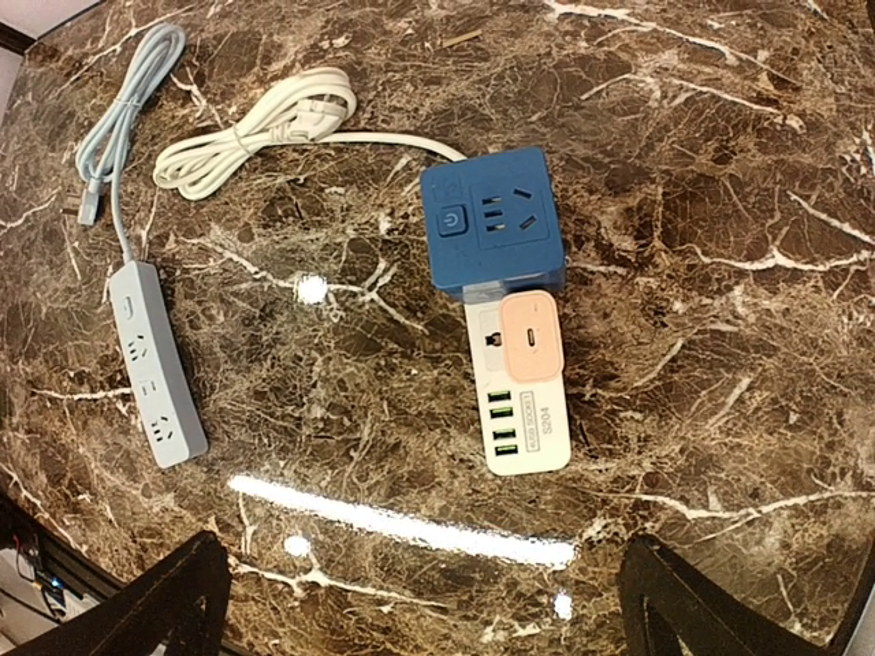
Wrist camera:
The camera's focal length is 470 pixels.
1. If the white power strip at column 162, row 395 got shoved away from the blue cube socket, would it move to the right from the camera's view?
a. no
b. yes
a
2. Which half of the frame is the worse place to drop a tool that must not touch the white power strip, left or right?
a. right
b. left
b
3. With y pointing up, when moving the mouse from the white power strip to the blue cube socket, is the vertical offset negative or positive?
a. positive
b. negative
a
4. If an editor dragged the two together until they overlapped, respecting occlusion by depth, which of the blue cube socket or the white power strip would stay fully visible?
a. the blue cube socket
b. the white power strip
a
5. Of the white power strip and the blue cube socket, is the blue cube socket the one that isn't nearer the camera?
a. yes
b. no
b
